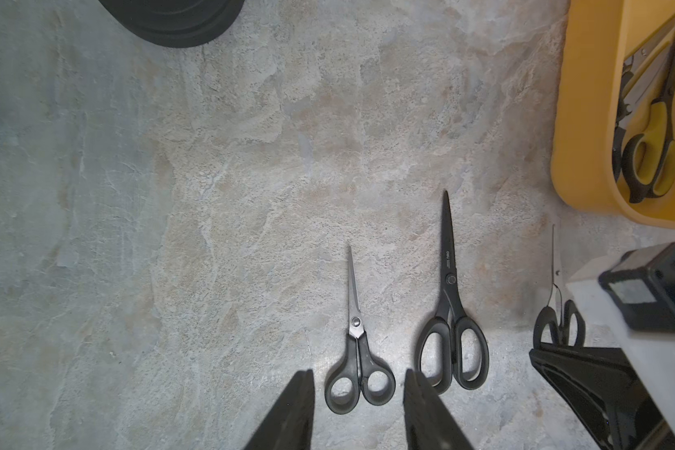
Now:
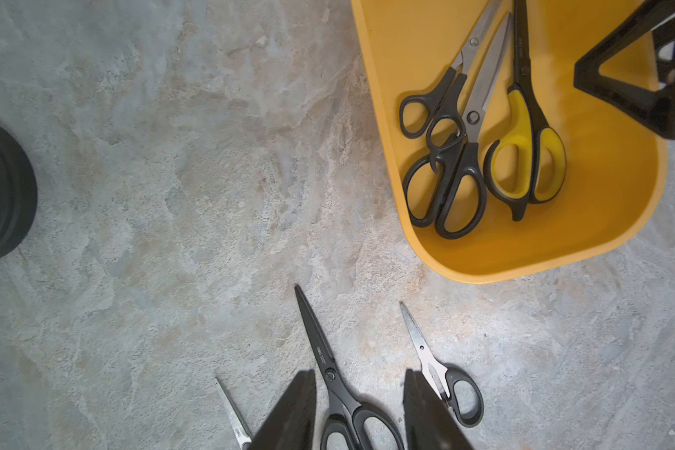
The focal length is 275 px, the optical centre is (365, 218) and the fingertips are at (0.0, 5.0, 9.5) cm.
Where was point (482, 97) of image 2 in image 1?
[637, 96]
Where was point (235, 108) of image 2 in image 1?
[449, 15]
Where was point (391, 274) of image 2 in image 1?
[521, 213]
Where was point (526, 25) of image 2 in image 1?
out of view
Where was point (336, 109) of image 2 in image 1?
[526, 56]
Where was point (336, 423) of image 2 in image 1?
[441, 324]
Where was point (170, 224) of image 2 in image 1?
[357, 90]
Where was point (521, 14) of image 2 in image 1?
out of view
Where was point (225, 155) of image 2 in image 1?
[426, 51]
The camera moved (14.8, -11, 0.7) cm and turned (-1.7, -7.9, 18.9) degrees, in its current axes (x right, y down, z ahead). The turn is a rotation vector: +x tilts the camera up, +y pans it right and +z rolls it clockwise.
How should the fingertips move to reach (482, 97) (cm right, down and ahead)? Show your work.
In image 1: (637, 96)
Lens distortion: small
With the camera's turn undone = (637, 96) rotated by (1.7, 7.9, -18.9) degrees = (661, -37)
Disparity in x = 661 - 482 = 179 px
Pixels from centre = 661 - 365 = 296 px
Depth = (focal length * move right - pixels from centre * move ahead) / disparity = (275 * 14.8 - 296 * 0.7) / 179 = (4070 - 207.2) / 179 = 3862.8 / 179 = 21.6 cm
Right of the camera ~ 9.2 cm
Down from the camera ~ -8.9 cm
Offset = (right, down, depth) - fingertips = (9.2, -8.9, 21.6) - (0.0, 5.0, 9.5) = (9.2, -13.9, 12.1) cm
Between the fingers? no
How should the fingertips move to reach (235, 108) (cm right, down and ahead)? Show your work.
In image 1: (449, 15)
Lens distortion: small
With the camera's turn undone = (449, 15) rotated by (1.7, 7.9, -18.9) degrees = (416, -29)
Disparity in x = 416 - 235 = 181 px
Pixels from centre = 416 - 365 = 51 px
Depth = (focal length * move right - pixels from centre * move ahead) / disparity = (275 * 14.8 - 51 * 0.7) / 181 = (4070 - 35.7) / 181 = 4034.3 / 181 = 22.3 cm
Right of the camera ~ -10.5 cm
Down from the camera ~ -8.4 cm
Offset = (right, down, depth) - fingertips = (-10.5, -8.4, 22.3) - (0.0, 5.0, 9.5) = (-10.5, -13.4, 12.8) cm
Between the fingers? no
